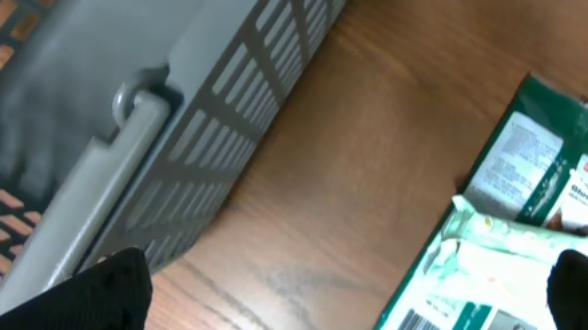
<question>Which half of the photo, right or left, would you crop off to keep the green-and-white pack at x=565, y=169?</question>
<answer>Left</answer>
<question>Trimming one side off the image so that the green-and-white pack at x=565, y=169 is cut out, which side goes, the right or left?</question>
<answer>Right</answer>
